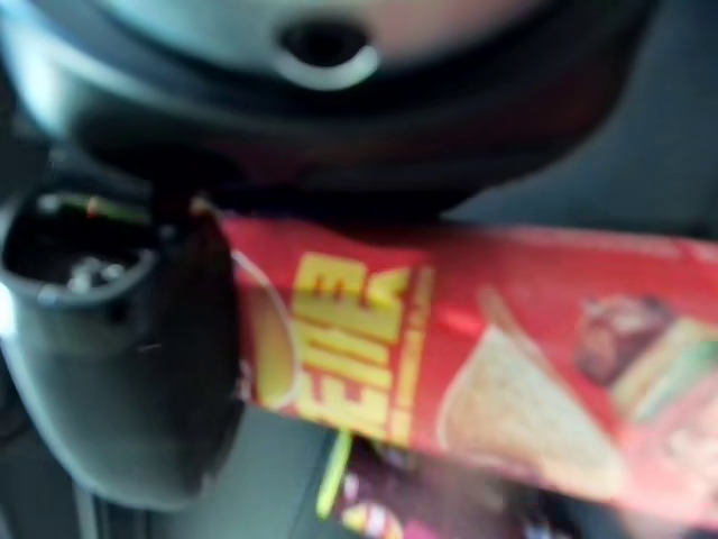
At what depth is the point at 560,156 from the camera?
0.063m

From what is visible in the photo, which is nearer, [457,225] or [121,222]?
[121,222]

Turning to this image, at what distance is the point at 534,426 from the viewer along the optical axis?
8.4cm

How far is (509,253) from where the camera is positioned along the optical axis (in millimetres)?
86

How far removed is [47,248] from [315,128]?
58mm

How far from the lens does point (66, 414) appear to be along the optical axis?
7.5cm

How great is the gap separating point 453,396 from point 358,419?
0.026m

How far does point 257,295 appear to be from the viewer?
0.085m

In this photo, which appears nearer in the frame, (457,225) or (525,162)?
(525,162)

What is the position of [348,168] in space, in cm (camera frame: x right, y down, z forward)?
(-0.2, -2.1, 6.4)

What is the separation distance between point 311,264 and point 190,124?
40 millimetres

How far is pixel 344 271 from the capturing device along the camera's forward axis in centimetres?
8.4

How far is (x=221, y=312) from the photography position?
0.080 m

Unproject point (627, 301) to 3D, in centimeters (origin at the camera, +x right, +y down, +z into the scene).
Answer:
(6.3, 0.5, 8.0)

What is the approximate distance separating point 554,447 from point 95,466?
0.370ft

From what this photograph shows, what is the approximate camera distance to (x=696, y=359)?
7.6cm

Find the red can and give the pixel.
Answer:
(471, 359)

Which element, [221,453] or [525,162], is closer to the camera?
[525,162]
